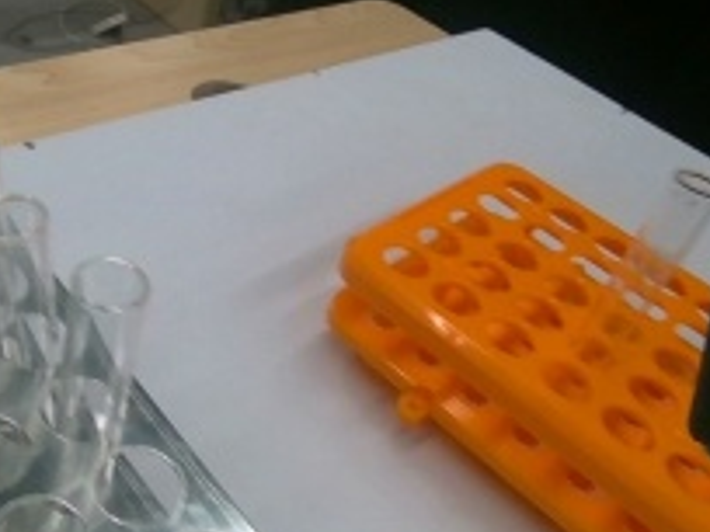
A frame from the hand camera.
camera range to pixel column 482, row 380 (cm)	25.6
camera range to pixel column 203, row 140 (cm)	38.8
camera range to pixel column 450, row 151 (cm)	45.3
